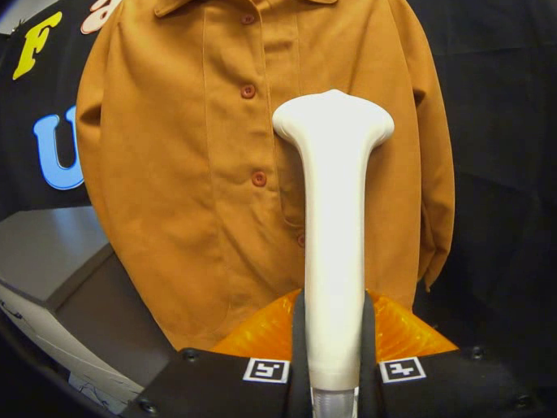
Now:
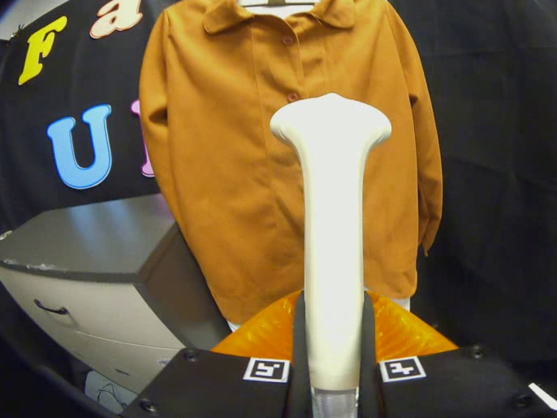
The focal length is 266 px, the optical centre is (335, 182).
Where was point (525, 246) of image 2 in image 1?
[544, 281]
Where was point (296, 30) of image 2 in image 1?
[260, 6]
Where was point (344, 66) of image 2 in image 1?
[322, 50]
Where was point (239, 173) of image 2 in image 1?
[176, 190]
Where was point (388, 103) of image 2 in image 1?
[383, 98]
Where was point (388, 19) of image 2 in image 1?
out of view
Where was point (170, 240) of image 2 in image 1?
[97, 266]
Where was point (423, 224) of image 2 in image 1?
[426, 257]
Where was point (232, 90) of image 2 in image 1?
[173, 82]
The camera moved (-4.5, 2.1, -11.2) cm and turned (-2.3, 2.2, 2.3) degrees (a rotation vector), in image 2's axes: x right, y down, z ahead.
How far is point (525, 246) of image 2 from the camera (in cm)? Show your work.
Match in image 1: (544, 281)
Lens distortion: too large to triangulate
Depth by eye ≈ 54.4 cm
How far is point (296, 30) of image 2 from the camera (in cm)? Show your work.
Match in image 1: (260, 6)
Lens distortion: too large to triangulate
Depth by eye ≈ 32.5 cm
